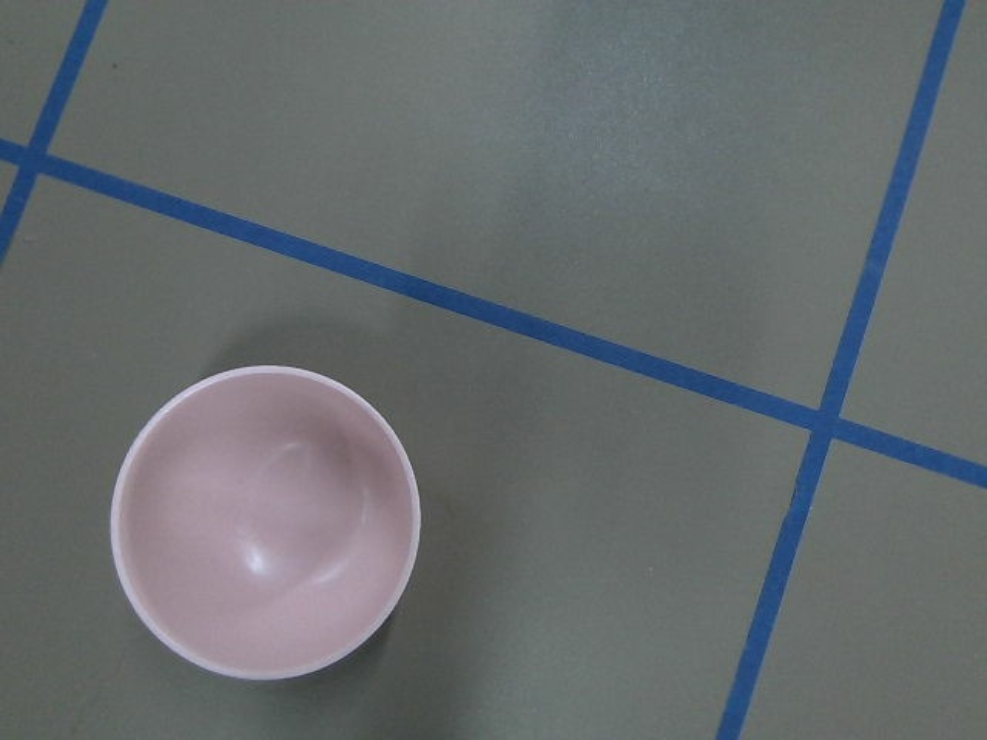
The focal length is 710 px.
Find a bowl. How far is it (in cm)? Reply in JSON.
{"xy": [266, 517], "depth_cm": 32.5}
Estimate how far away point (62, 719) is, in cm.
33.1
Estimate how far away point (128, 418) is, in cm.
34.0
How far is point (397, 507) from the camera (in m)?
0.29
